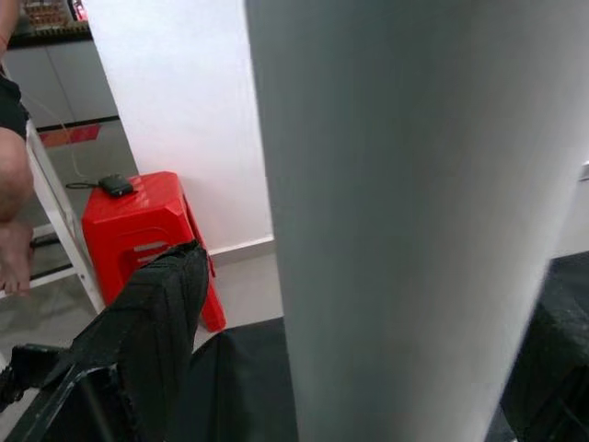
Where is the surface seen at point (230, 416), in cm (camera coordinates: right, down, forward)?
(-4.7, 13.9, 25.3)

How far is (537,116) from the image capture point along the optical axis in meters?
0.03

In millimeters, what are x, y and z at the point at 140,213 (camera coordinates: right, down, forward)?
(-409, -4, 958)

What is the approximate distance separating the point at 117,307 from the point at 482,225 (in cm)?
6.6

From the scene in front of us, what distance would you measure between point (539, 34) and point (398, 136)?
0.52 inches

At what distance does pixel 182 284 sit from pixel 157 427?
0.03 m

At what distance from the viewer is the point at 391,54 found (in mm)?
30

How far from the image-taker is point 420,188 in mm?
35

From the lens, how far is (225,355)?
0.971 feet

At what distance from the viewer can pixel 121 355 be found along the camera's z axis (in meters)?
0.06

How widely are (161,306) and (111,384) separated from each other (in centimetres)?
1.7

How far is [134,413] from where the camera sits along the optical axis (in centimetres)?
6.4

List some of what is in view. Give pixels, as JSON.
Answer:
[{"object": "red stool", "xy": [148, 222]}]

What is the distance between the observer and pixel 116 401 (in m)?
0.06

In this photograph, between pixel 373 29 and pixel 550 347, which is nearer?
pixel 373 29

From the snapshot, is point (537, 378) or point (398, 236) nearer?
point (398, 236)

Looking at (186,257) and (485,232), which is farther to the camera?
(186,257)

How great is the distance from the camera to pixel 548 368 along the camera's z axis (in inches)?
2.55
